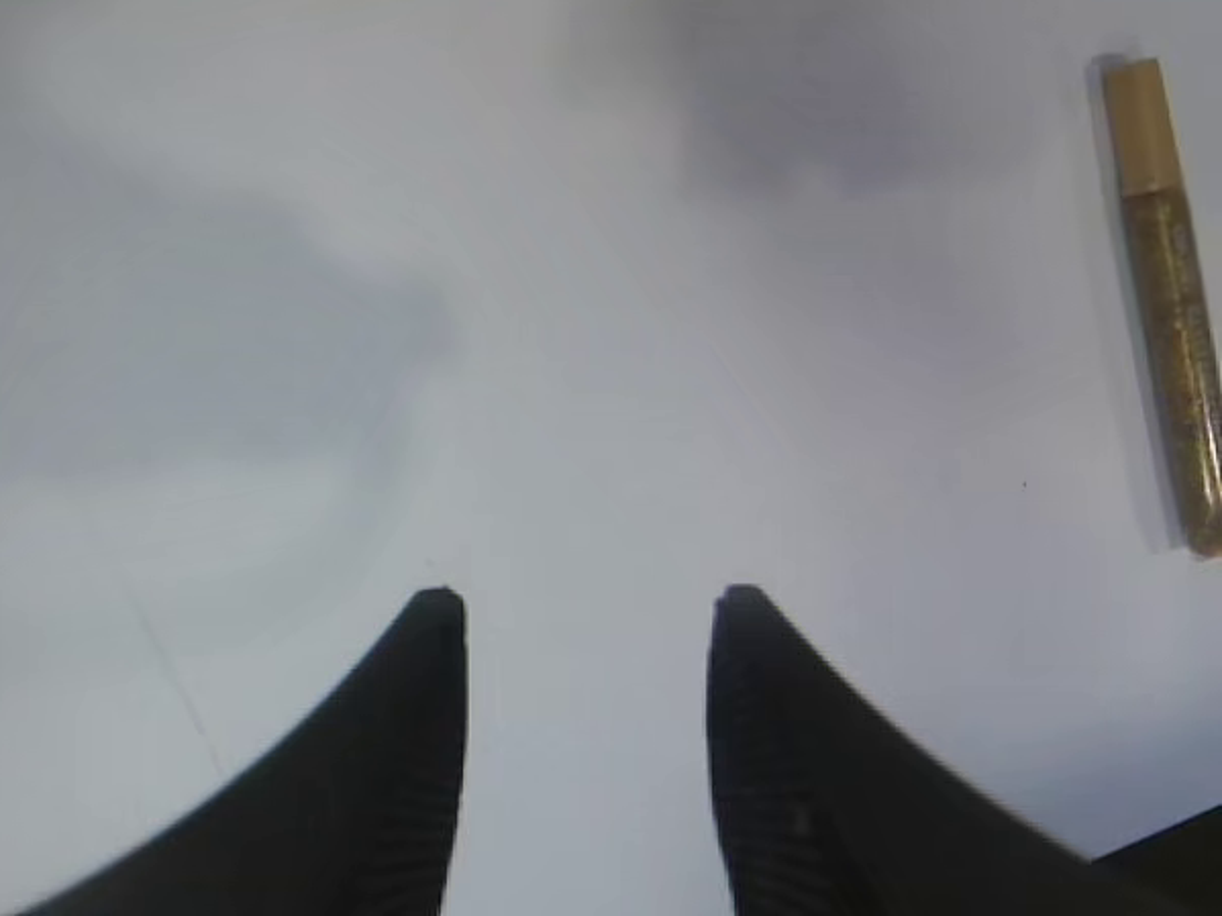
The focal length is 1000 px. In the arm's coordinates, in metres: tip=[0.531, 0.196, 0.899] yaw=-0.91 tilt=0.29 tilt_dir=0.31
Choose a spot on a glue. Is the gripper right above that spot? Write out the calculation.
Glue: pixel (1165, 304)
Where the gripper would land: (526, 469)
Gap right in the image ≈ 0.160 m
Gap up in the image ≈ 0.043 m
Image right, in the arm's axes = (cos(yaw), sin(yaw)) = (cos(-0.91), sin(-0.91)) = (0.614, -0.790)
Image up, in the arm's axes = (-sin(yaw), cos(yaw)) = (0.790, 0.614)
Move = gap right × image right + gap up × image up = 0.160 × (0.614, -0.790) + 0.043 × (0.790, 0.614) = (0.132, -0.100) m
Goal = tip + move = (0.531, 0.196) + (0.132, -0.100) = (0.663, 0.096) m
Length of the move = √(0.132² + (-0.100)²) = 0.166 m
Lined up (within 0.02 m)? 0.166 ≥ 0.02, so no
